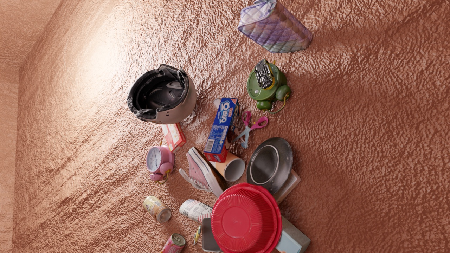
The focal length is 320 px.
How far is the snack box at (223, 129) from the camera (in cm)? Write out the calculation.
Edges: (229, 97), (214, 162)
True span across the line of sight ≈ 20.2 cm
Apparent span = √((229 − 214)² + (162 − 97)²) = 67 px
Depth = focal length × true span ÷ apparent span = 320 × 20.2 ÷ 67 = 96.5 cm
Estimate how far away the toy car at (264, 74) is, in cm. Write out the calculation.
Edges: (259, 61), (269, 88)
True span across the line of sight ≈ 8.0 cm
Apparent span = √((269 − 259)² + (88 − 61)²) = 29 px
Depth = focal length × true span ÷ apparent span = 320 × 8.0 ÷ 29 = 88.3 cm
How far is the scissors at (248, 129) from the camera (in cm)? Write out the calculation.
Edges: (246, 111), (234, 141)
True span across the line of sight ≈ 10.1 cm
Apparent span = √((246 − 234)² + (141 − 111)²) = 32 px
Depth = focal length × true span ÷ apparent span = 320 × 10.1 ÷ 32 = 101.0 cm
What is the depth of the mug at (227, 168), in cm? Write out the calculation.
Edges: (209, 160), (229, 181)
True span across the line of sight ≈ 8.9 cm
Apparent span = √((229 − 209)² + (181 − 160)²) = 29 px
Depth = focal length × true span ÷ apparent span = 320 × 8.9 ÷ 29 = 98.2 cm
